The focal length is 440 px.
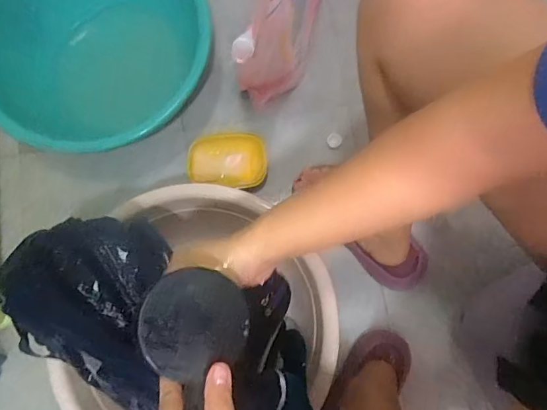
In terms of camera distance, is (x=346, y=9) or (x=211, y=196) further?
(x=346, y=9)

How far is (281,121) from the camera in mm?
786

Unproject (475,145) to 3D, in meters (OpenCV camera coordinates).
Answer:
(0.139, -0.041, 0.305)

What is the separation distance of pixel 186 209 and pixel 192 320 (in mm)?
344

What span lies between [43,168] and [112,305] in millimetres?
443

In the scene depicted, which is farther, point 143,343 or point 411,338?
point 411,338

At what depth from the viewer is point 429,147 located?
317 millimetres

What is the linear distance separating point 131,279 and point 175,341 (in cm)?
17.4

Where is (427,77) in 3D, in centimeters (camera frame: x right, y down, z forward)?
(14.7, -12.2, 42.4)

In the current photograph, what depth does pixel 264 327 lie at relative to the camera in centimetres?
62.5

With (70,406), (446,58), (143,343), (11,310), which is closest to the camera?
(143,343)

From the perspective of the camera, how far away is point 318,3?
0.831 meters

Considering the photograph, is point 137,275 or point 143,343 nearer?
point 143,343

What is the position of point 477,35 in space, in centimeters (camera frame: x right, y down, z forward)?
(18.0, -15.0, 39.1)

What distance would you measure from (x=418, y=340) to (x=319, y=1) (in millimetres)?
634

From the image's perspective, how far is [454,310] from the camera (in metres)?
0.731

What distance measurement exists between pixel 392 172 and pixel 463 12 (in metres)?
0.172

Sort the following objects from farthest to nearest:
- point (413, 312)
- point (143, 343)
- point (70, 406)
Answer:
1. point (413, 312)
2. point (70, 406)
3. point (143, 343)

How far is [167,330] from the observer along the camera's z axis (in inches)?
13.04

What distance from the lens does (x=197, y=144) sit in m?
0.760

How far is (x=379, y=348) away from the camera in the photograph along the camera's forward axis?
0.691m

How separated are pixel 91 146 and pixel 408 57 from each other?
1.621 ft

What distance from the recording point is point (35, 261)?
1.571ft
